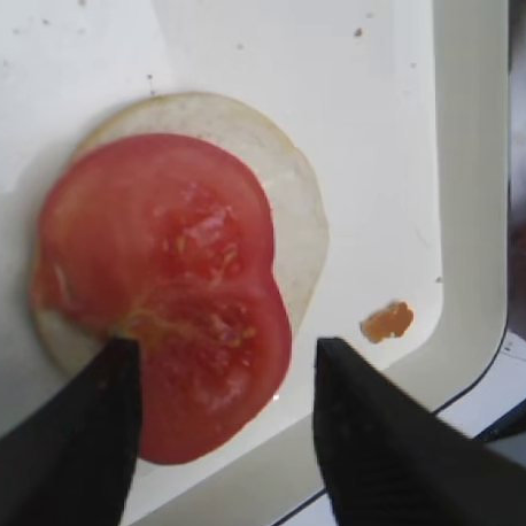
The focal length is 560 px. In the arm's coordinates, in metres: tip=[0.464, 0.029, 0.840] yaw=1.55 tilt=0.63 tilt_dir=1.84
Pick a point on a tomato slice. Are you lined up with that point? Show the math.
Tomato slice: pixel (156, 240)
Going straight down, the gripper lands at: (161, 338)
Gap right in the image ≈ -0.001 m
Gap up in the image ≈ 0.026 m
Image right, in the arm's axes = (cos(yaw), sin(yaw)) = (cos(1.55), sin(1.55)) = (0.021, 1.000)
Image up, in the arm's axes = (-sin(yaw), cos(yaw)) = (-1.000, 0.021)
Move = gap right * image right + gap up * image up = -0.001 * (0.021, 1.000) + 0.026 * (-1.000, 0.021) = (-0.026, 0.000) m
Goal = tip + move = (0.464, 0.029) + (-0.026, 0.000) = (0.438, 0.029) m
Distance to move = sqrt((-0.026)^2 + 0.000^2) = 0.026 m
Lined up (within 0.02 m)? 0.026 >= 0.02, so no
